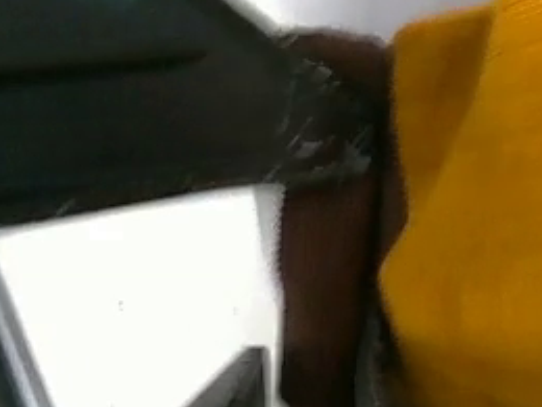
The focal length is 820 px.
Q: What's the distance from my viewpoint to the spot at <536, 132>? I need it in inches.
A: 4.8
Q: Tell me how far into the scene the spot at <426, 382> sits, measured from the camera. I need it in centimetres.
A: 13.8
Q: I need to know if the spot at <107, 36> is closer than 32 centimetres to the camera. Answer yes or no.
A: Yes
